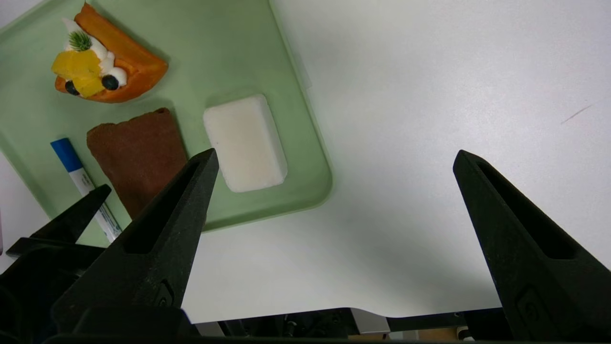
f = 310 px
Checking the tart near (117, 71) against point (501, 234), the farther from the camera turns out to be the tart near (117, 71).
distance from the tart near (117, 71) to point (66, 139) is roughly 15.1 cm
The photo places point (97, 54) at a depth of 25.6 cm.
